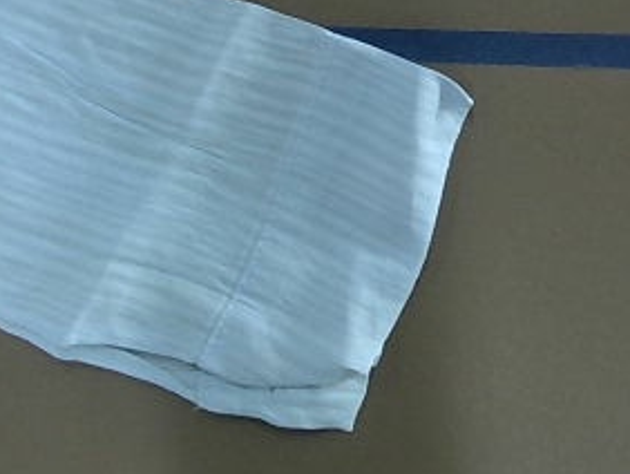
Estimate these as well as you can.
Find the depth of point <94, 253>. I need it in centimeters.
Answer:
33.1 centimeters.
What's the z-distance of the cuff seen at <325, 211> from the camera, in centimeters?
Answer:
I'd estimate 31.9 centimeters.
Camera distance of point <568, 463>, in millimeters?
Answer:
Approximately 316 millimeters.
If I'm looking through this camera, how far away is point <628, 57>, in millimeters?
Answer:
I'd say 297 millimeters.
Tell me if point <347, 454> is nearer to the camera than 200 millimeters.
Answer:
No
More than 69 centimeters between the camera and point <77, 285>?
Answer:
No
